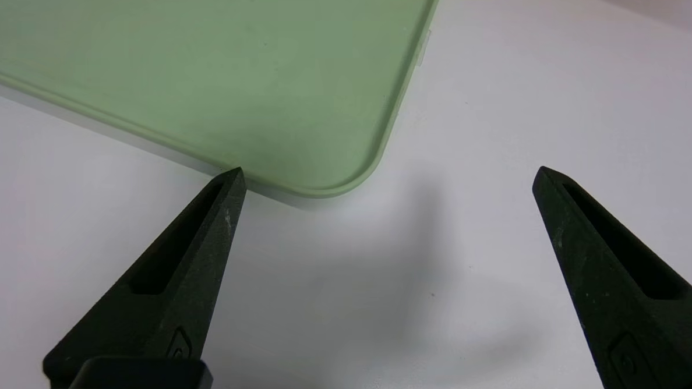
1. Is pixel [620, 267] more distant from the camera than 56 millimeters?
yep
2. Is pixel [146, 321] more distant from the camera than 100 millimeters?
nope
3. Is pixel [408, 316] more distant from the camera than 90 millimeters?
yep
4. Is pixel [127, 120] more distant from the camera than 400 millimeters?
nope
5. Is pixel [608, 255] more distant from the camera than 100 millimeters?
nope
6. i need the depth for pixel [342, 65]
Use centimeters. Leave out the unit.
22.4
